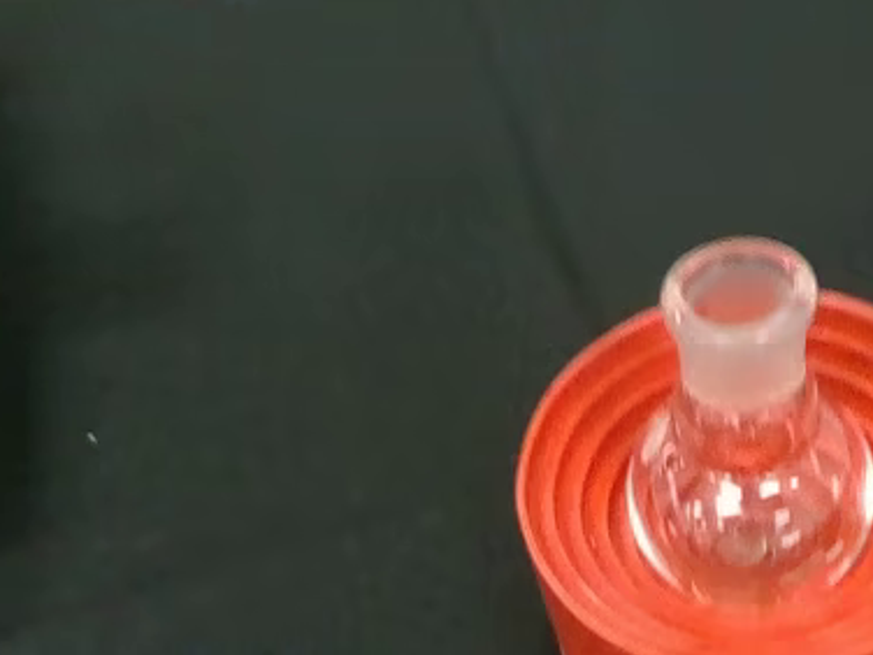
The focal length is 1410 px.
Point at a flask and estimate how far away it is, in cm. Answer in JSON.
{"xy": [748, 444], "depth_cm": 26.6}
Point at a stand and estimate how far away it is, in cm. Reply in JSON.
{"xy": [762, 607], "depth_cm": 27.6}
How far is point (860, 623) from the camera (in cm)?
26.4
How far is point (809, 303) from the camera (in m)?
0.243
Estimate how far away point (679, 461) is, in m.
0.279
